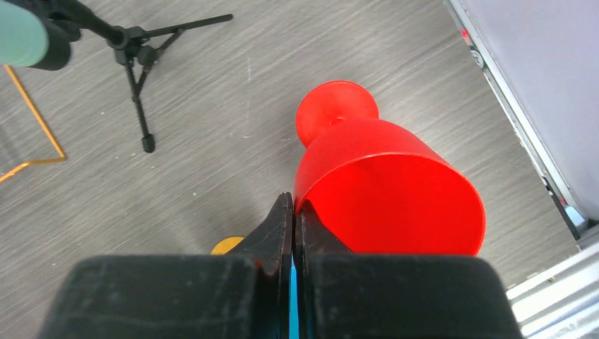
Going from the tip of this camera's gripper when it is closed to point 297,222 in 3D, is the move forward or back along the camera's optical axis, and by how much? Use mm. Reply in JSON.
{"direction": "back", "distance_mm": 40}

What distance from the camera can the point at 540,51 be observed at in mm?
313

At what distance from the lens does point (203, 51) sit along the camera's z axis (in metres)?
0.37

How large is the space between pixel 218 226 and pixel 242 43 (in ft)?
0.74

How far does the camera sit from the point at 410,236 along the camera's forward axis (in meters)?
0.15

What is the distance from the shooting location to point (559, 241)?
36.5cm

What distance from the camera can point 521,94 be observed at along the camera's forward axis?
0.36 m

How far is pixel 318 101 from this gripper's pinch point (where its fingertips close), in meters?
0.13

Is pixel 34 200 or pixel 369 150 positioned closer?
pixel 369 150

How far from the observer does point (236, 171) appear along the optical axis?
14.82 inches

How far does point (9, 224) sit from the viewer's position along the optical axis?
391mm

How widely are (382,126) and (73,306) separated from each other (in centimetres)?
12.7

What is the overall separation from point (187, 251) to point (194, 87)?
0.20 m

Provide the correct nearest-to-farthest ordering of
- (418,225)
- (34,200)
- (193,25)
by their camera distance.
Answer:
(418,225) → (193,25) → (34,200)

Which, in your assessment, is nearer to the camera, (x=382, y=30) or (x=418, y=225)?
(x=418, y=225)

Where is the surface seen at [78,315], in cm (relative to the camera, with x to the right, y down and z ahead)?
(-2.2, 1.5, 3.0)

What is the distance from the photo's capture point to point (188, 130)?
1.234 feet

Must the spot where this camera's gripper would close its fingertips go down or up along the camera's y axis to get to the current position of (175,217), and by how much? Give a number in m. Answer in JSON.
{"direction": "down", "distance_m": 0.042}

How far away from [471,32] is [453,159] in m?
0.15

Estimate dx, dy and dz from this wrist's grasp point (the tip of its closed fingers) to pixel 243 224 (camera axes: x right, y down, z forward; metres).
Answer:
(-0.069, 0.050, 0.230)

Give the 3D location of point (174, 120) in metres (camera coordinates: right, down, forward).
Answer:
(-0.156, -0.062, 0.376)

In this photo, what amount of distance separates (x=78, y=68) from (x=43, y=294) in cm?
29.4

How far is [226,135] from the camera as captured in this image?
37.5 cm

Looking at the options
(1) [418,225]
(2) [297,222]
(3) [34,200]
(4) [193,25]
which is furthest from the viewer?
(3) [34,200]

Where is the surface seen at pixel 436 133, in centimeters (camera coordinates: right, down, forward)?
(16.2, -4.4, 36.5)

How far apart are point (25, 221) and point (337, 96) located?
428mm

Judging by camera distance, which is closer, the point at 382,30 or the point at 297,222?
the point at 297,222
